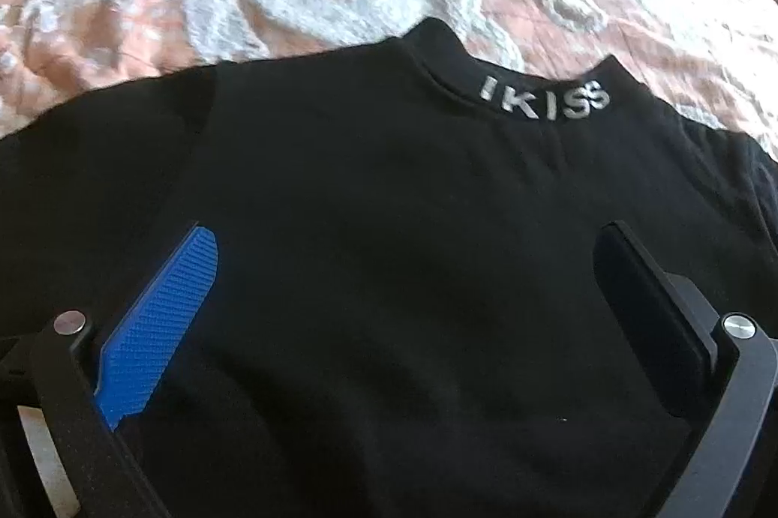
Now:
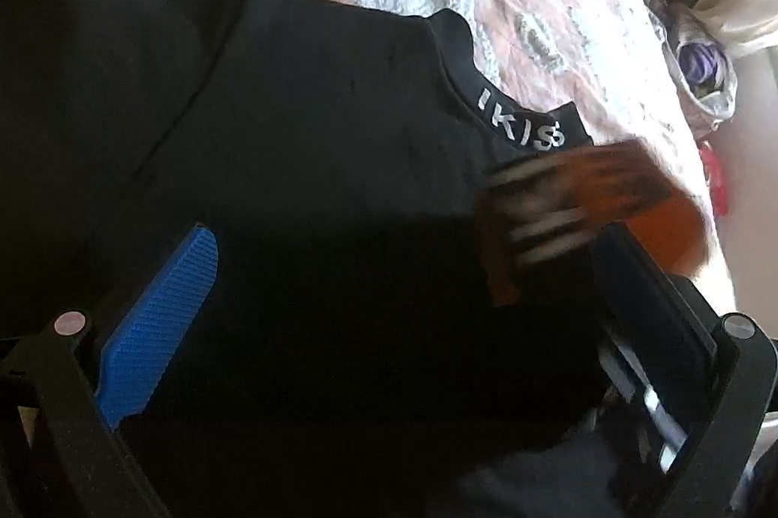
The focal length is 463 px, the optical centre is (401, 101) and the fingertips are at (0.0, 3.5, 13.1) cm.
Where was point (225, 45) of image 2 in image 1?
[205, 123]
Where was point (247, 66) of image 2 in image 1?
[225, 133]
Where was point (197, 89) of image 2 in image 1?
[183, 164]
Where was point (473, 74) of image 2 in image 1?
[472, 68]
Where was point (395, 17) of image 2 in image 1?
[368, 47]
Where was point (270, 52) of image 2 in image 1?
[244, 116]
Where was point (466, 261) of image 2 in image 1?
[474, 250]
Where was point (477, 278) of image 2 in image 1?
[488, 265]
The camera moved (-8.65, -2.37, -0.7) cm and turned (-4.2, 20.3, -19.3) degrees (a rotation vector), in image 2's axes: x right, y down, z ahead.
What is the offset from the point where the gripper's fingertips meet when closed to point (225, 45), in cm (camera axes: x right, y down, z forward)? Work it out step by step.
Same point in image 1: (205, 123)
Lens distortion: small
Corrected for the turn = (205, 123) rotated by (4.2, -20.3, 19.3) degrees = (-21, -26)
Disparity in x = -21 - 225 = -246 px
Pixels from centre = -21 - 401 = -422 px
Depth = (focal length * move right - pixels from centre * move ahead) / disparity = (463 * (-8.65) - (-422) * (-0.7)) / (-246) = (-4004.95 - 295.4) / (-246) = -4300.35 / (-246) = 17.5 cm
Right of the camera ~ -7.0 cm
Down from the camera ~ -2.3 cm
Offset = (right, down, depth) - fingertips = (-7.0, -2.3, 17.5) - (0.0, 3.5, 13.1) = (-7.0, -5.8, 4.4) cm
If I closed now, would that point be between the fingertips? no
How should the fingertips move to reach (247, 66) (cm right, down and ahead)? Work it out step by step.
Same point in image 1: (225, 133)
Lens distortion: small
Corrected for the turn = (225, 133) rotated by (4.2, -20.3, 19.3) degrees = (5, -4)
Disparity in x = 5 - 247 = -242 px
Pixels from centre = 5 - 401 = -396 px
Depth = (focal length * move right - pixels from centre * move ahead) / disparity = (463 * (-8.65) - (-396) * (-0.7)) / (-242) = (-4004.95 - 277.2) / (-242) = -4282.15 / (-242) = 17.7 cm
Right of the camera ~ -6.1 cm
Down from the camera ~ -1.4 cm
Offset = (right, down, depth) - fingertips = (-6.1, -1.4, 17.7) - (0.0, 3.5, 13.1) = (-6.1, -4.9, 4.6) cm
If I closed now, would that point be between the fingertips? no
